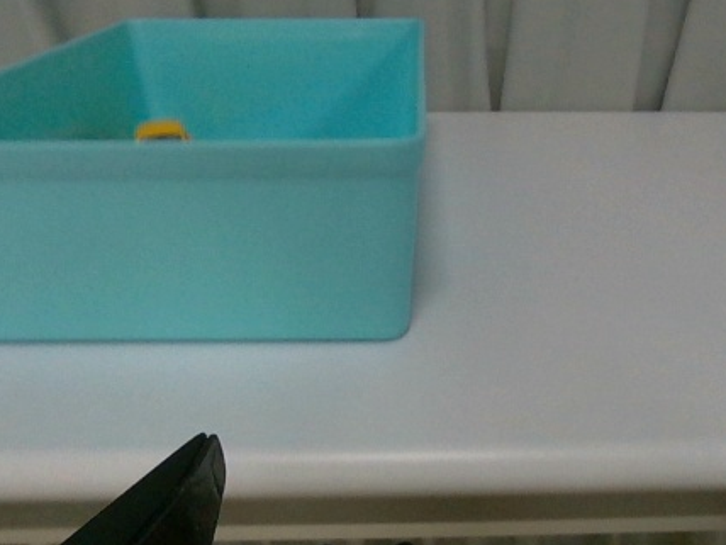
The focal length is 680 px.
Question: I need to center on the turquoise plastic bin near (44,226). Shift left or right?
Answer: Left

Question: how much further does the gripper need to advance to be level with the turquoise plastic bin near (44,226)
Answer: 203 mm

